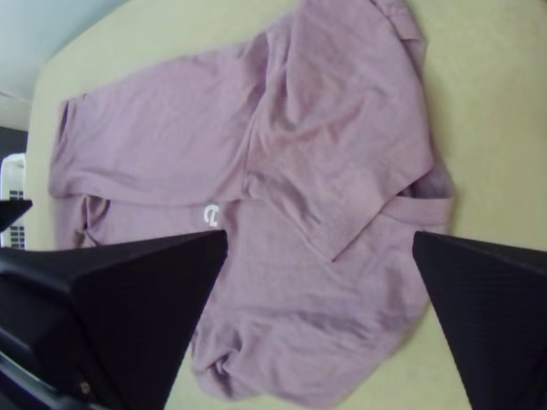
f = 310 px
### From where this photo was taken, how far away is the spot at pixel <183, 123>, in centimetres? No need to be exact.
30 centimetres

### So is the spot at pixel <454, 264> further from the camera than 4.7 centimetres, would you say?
yes

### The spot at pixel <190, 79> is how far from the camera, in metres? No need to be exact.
0.29 metres

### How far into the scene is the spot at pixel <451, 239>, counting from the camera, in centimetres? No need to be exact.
8 centimetres

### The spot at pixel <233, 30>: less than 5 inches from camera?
no

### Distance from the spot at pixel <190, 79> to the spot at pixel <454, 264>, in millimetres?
295 millimetres

